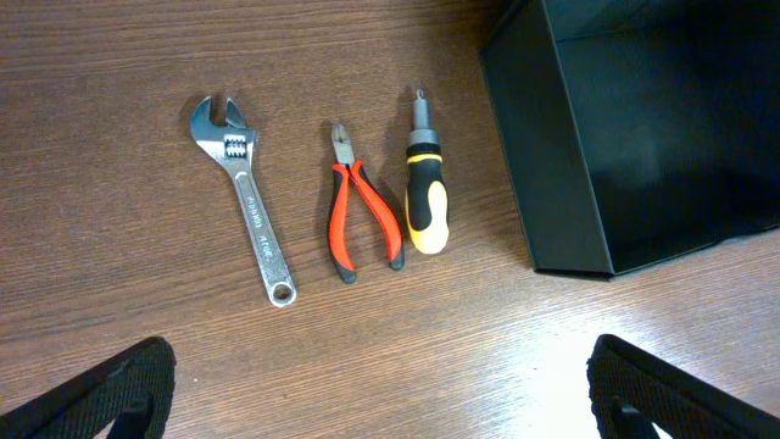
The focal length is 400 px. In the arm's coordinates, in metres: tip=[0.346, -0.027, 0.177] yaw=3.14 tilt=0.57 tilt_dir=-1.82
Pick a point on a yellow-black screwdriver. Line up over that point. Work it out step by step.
Yellow-black screwdriver: at (427, 190)
Where the gripper would land: (347, 293)
Offset right in the image ≈ 0.050 m
Offset up in the image ≈ 0.071 m
Image right, in the arm's axes = (cos(yaw), sin(yaw)) = (cos(3.14), sin(3.14)) = (-1.000, 0.002)
Image up, in the arm's axes = (-sin(yaw), cos(yaw)) = (-0.002, -1.000)
Move = offset right · image right + offset up · image up = 0.050 · (-1.000, 0.002) + 0.071 · (-0.002, -1.000) = (-0.050, -0.071) m
Target = tip + move = (0.346, -0.027) + (-0.050, -0.071) = (0.296, -0.098) m
Distance to move = √((-0.050)² + (-0.071)²) = 0.087 m
Lined up before the move (within 0.02 m)? 0.087 ≥ 0.02, so no
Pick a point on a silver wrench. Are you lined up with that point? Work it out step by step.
Silver wrench: at (226, 142)
Where the gripper would land: (347, 293)
Offset right in the image ≈ -0.084 m
Offset up in the image ≈ 0.101 m
Image right, in the arm's axes = (cos(yaw), sin(yaw)) = (cos(3.14), sin(3.14)) = (-1.000, 0.002)
Image up, in the arm's axes = (-sin(yaw), cos(yaw)) = (-0.002, -1.000)
Move = offset right · image right + offset up · image up = -0.084 · (-1.000, 0.002) + 0.101 · (-0.002, -1.000) = (0.084, -0.101) m
Target = tip + move = (0.346, -0.027) + (0.084, -0.101) = (0.430, -0.128) m
Distance to move = √(0.084² + (-0.101)²) = 0.131 m
Lined up (within 0.02 m)? 0.131 ≥ 0.02, so no
